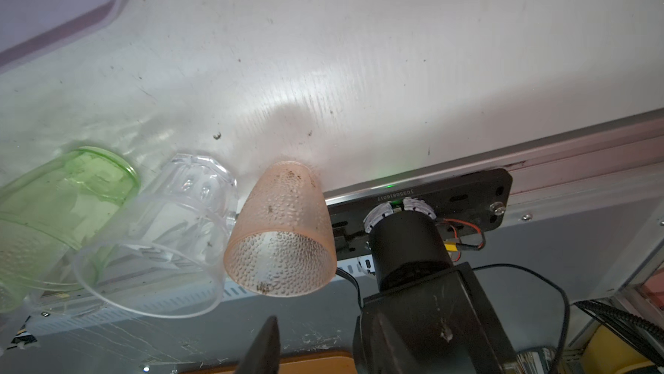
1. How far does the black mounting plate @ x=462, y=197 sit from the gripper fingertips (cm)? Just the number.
18.8
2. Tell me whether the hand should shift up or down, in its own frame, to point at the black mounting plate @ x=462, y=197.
down
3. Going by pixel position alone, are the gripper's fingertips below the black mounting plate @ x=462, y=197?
yes
